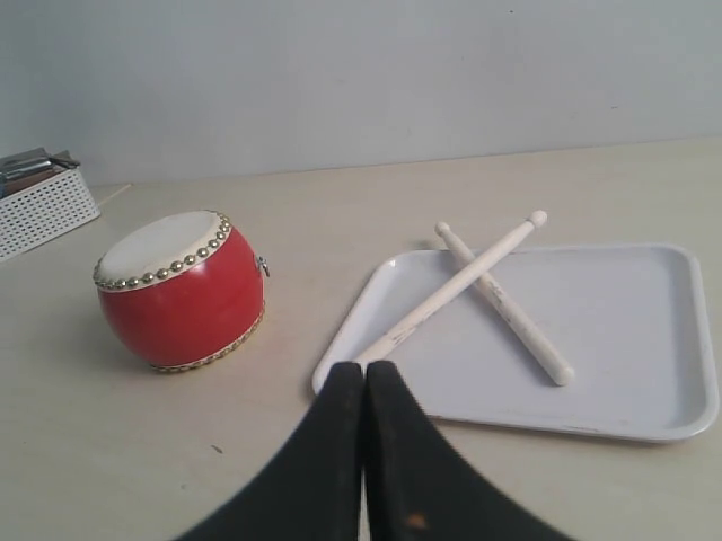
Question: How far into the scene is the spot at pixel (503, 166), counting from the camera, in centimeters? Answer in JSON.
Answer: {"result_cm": 66.9}

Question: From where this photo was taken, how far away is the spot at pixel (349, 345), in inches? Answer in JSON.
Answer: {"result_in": 17.8}

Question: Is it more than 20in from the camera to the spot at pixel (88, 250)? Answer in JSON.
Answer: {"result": true}

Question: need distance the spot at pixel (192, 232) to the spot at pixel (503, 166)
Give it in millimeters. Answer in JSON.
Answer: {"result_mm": 381}

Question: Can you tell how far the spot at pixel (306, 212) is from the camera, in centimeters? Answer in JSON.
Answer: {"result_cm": 71.5}

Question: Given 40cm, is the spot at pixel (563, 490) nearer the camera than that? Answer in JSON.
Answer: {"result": true}

